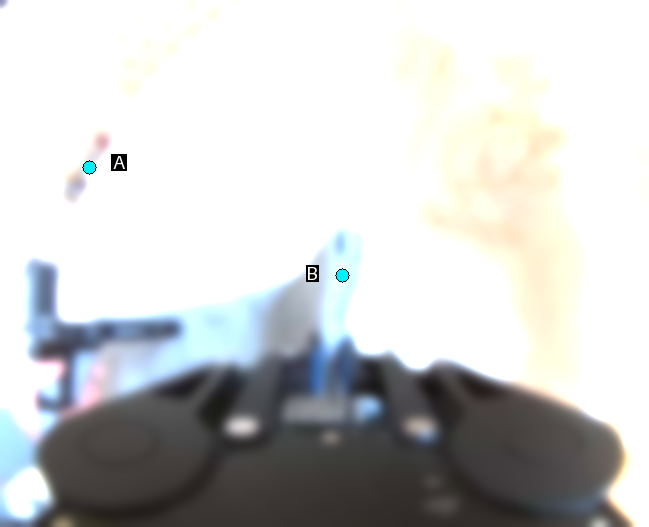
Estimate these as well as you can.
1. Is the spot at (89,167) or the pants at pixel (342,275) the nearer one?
pants at pixel (342,275)
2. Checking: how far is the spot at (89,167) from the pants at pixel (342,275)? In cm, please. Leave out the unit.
226.4
